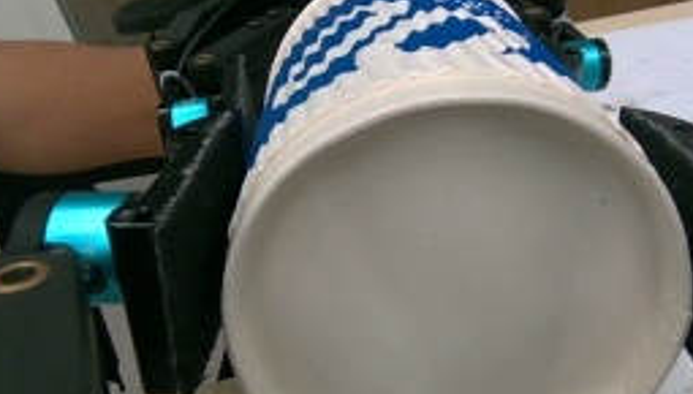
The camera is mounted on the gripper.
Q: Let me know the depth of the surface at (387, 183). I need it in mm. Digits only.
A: 73
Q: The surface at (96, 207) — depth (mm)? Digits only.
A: 88
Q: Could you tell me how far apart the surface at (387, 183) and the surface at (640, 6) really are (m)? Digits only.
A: 2.051
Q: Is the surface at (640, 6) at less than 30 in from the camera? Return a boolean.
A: False
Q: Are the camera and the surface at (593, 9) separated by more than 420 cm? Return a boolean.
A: False
